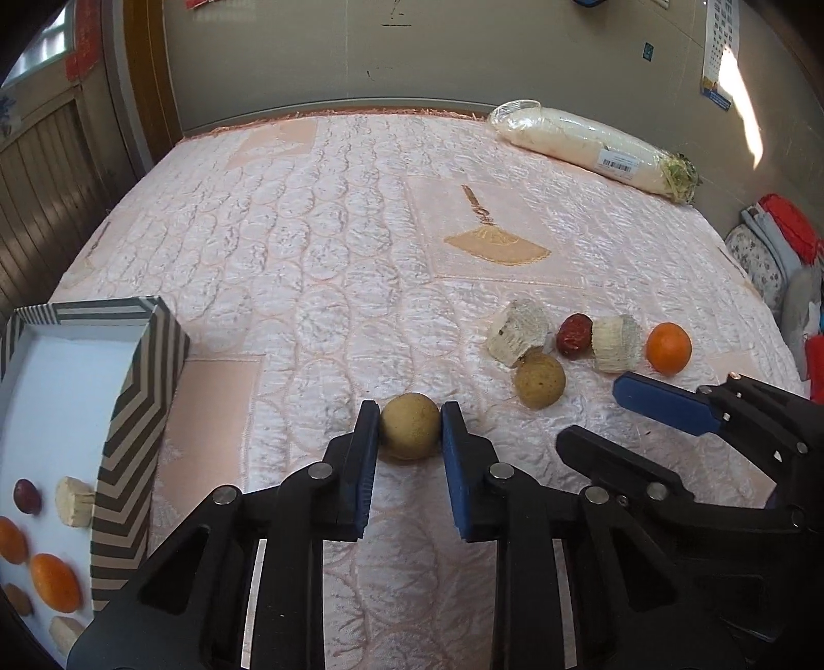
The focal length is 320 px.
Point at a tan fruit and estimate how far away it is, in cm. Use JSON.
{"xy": [411, 425], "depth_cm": 10.7}
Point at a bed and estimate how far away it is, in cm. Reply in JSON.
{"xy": [320, 248], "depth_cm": 19.0}
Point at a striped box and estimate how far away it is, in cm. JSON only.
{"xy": [139, 413], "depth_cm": 9.5}
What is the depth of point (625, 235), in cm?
23.4
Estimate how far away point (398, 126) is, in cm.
33.9
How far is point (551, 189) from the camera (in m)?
0.267
